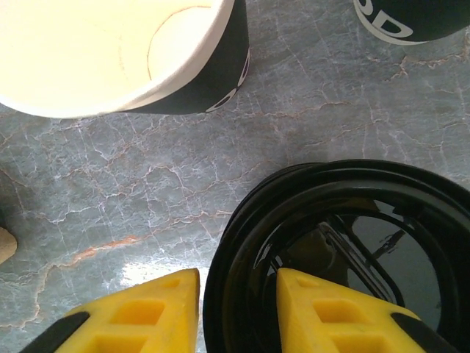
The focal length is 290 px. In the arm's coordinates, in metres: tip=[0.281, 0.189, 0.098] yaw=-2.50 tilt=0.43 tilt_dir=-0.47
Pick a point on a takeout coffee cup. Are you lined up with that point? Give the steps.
Takeout coffee cup: at (84, 58)
Going straight down, the gripper lands at: (240, 279)
Error right in the picture ≈ -0.067 m
Error up in the picture ≈ 0.080 m
Picture right, in the arm's axes = (cos(yaw), sin(yaw)) = (cos(-2.50), sin(-2.50)) = (-0.801, -0.598)
Picture up, in the arm's axes = (-sin(yaw), cos(yaw)) = (0.598, -0.801)
Move = error right · picture right + error up · picture up = -0.067 · (-0.801, -0.598) + 0.080 · (0.598, -0.801) = (0.102, -0.024) m
Goal = tip + move = (0.281, 0.189) + (0.102, -0.024) = (0.383, 0.165) m
Distance to move = √(0.102² + (-0.024)²) = 0.105 m
Lined up (within 0.02 m)? 0.105 ≥ 0.02, so no
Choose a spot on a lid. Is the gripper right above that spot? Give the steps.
Lid: at (379, 228)
Going straight down, the gripper lands at: (240, 279)
Error right in the picture ≈ 0.047 m
Error up in the picture ≈ 0.015 m
Picture right, in the arm's axes = (cos(yaw), sin(yaw)) = (cos(-2.50), sin(-2.50)) = (-0.801, -0.598)
Picture up, in the arm's axes = (-sin(yaw), cos(yaw)) = (0.598, -0.801)
Move = error right · picture right + error up · picture up = 0.047 · (-0.801, -0.598) + 0.015 · (0.598, -0.801) = (-0.029, -0.040) m
Goal = tip + move = (0.281, 0.189) + (-0.029, -0.040) = (0.252, 0.149) m
Distance to move = √((-0.029)² + (-0.040)²) = 0.049 m
Lined up (within 0.02 m)? 0.049 ≥ 0.02, so no
